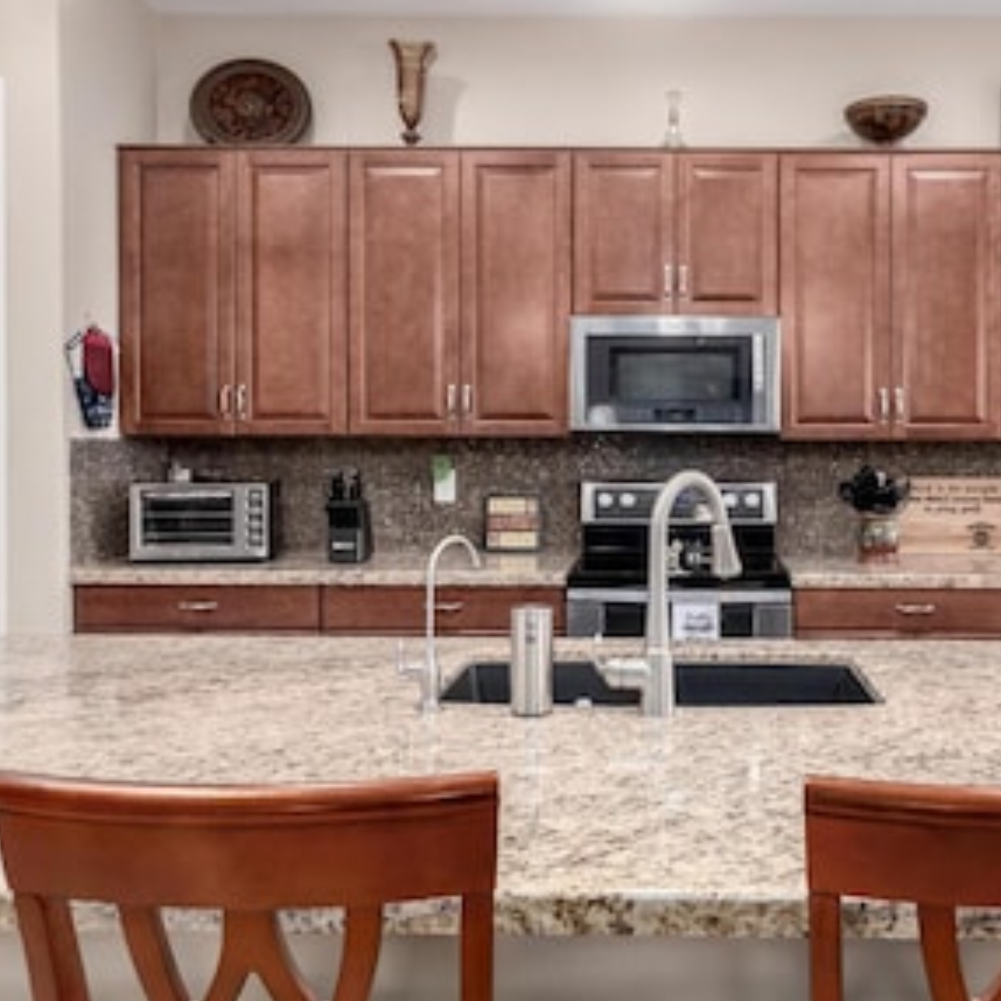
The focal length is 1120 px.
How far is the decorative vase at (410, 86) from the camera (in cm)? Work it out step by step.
Edge pixels: (413, 40), (413, 144)
Actual span ≈ 35.5 cm
Span in the image = 144 - 40 = 104 px
Depth = focal length × actual span / span in the image = 1120 × 35.5 / 104 = 382.3 cm
